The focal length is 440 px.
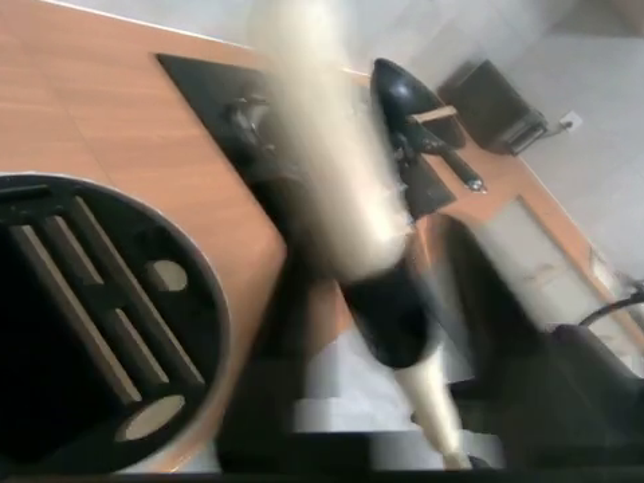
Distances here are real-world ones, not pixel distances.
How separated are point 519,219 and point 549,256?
0.640ft

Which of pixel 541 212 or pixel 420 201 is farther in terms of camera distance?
pixel 541 212

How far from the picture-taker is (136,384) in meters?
0.17

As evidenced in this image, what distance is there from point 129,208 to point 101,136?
0.35m

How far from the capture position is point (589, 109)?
1824mm

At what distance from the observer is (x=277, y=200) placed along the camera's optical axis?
66.6 centimetres

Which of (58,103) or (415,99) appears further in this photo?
(415,99)

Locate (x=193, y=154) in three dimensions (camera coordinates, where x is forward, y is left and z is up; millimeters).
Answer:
(607, 175, 119)

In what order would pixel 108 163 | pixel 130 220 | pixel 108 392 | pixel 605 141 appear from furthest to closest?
pixel 605 141 > pixel 108 163 > pixel 130 220 > pixel 108 392

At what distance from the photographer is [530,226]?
172.9 cm

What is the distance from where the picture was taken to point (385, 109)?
1.03 m

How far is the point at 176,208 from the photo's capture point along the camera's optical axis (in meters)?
0.53

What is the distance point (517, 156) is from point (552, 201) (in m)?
0.27

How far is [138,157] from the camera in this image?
538 mm

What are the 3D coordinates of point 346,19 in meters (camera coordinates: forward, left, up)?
(1.093, -0.064, 0.562)

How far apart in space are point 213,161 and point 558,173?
1.82 m

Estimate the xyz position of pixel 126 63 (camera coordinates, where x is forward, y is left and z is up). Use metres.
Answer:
(0.627, 0.274, 0.251)

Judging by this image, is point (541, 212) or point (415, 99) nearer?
point (415, 99)

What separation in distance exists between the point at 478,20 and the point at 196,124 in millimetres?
1212

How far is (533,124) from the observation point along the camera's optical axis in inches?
65.15

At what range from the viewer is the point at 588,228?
6.252 feet

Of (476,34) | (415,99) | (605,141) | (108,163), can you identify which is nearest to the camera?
(108,163)

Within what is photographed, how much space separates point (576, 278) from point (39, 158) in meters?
1.80
